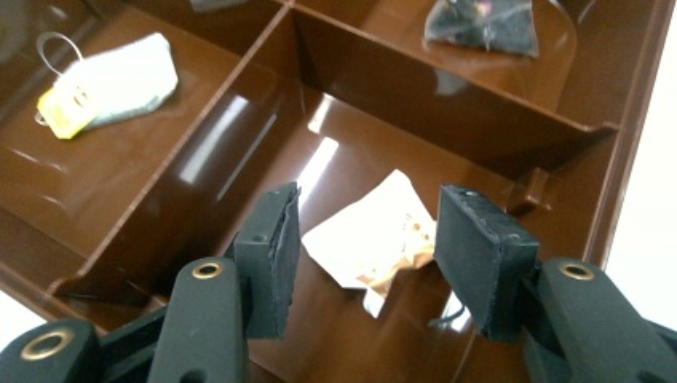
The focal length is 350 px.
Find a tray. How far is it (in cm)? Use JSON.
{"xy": [613, 192], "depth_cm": 9.9}
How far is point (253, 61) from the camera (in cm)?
12.7
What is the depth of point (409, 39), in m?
0.186
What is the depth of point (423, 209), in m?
0.144
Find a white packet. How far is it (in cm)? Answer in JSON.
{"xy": [372, 240], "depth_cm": 13.7}
